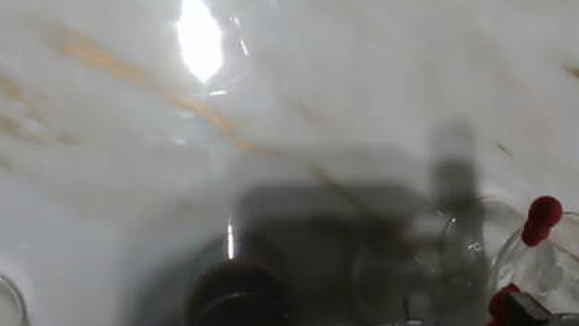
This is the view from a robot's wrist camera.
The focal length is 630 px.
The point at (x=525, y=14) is 0.000 meters above the table.
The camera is 0.370 meters above the table.
